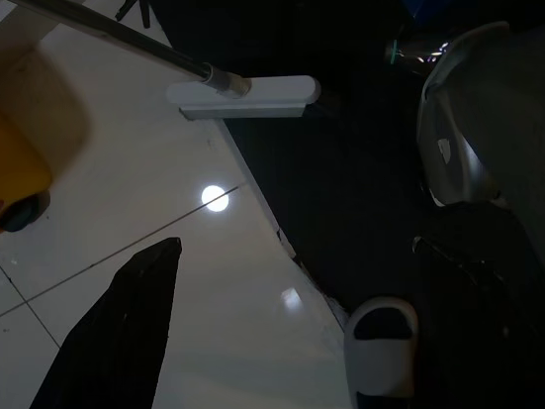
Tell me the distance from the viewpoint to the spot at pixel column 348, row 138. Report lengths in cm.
Depth: 56.6 cm.

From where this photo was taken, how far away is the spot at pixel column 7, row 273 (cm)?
About 77.9 cm.

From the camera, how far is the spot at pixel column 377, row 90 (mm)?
About 540 mm.

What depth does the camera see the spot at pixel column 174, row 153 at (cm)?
About 64.4 cm.

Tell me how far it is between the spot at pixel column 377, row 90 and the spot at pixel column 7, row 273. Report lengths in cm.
Just about 75.2 cm.

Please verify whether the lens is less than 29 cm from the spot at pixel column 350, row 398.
No.

